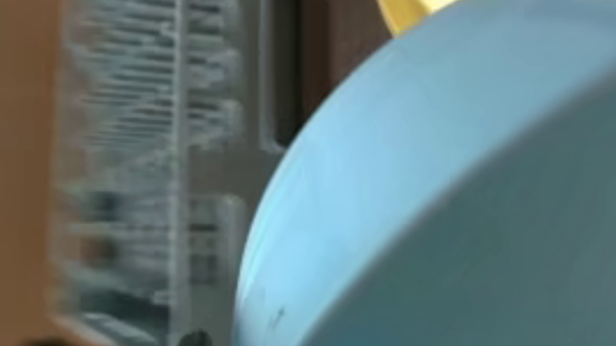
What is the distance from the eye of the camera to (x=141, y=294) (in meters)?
0.830

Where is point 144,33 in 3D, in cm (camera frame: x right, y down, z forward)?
(-19.2, -16.3, 85.1)

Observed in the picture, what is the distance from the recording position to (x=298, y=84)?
1.874 feet

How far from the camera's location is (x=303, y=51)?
0.568 metres

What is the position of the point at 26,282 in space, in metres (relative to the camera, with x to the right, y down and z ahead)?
(-0.414, 0.161, 1.071)

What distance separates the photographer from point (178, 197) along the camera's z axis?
0.521 metres

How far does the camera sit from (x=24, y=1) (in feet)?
3.580

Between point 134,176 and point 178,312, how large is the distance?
41.8cm

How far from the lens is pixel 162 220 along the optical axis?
0.798 meters

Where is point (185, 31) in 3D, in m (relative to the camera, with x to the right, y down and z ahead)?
(-0.090, -0.103, 0.534)

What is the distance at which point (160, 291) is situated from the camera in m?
0.785

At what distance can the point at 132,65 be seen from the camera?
922 millimetres

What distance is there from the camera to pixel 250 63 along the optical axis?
1.808 feet
